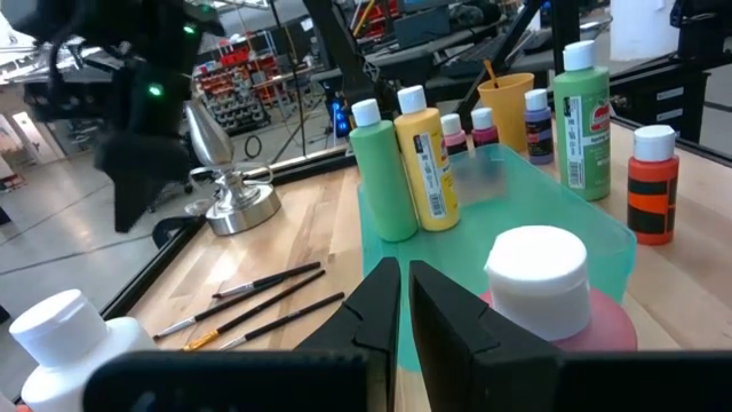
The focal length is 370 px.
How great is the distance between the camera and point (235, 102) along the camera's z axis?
432.8cm

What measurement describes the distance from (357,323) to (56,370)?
0.616 ft

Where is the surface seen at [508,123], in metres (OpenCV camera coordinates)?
(0.222, -0.138, 0.588)

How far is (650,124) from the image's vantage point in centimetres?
75.7

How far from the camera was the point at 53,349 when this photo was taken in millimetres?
168

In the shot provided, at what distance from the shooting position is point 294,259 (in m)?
0.495

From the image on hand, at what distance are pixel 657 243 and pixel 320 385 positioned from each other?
1.300 ft

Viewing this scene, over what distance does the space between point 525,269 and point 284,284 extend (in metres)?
0.383

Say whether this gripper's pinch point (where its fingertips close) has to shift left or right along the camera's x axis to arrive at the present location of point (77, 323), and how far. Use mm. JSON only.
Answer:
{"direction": "left", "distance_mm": 146}

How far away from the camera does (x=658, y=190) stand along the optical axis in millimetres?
304

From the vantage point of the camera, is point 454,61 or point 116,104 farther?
point 454,61

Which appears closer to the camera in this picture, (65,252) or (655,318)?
(655,318)

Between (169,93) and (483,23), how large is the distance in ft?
4.411

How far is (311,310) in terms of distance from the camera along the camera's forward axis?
39.6 centimetres

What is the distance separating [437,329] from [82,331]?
0.595 ft

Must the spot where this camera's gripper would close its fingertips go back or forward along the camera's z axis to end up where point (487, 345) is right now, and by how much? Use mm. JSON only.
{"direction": "back", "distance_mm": 50}

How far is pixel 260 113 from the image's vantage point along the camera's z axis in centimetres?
437.4

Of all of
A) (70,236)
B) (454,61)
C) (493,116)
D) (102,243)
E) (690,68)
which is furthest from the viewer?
(70,236)

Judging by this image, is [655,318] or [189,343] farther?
[189,343]

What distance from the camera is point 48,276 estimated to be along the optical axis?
2695 millimetres

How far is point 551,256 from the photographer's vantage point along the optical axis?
10.5cm

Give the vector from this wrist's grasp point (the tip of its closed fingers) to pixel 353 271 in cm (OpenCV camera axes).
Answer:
(-2.8, 5.4, 32.7)

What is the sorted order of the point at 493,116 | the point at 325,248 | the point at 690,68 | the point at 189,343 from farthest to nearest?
the point at 690,68, the point at 493,116, the point at 325,248, the point at 189,343

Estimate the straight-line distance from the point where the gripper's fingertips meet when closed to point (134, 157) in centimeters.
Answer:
24.1

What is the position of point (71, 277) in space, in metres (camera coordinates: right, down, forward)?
(-2.084, 0.474, 2.563)

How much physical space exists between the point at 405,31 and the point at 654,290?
1.166m

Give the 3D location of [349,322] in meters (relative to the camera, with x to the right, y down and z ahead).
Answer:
(-0.004, 0.021, 0.068)
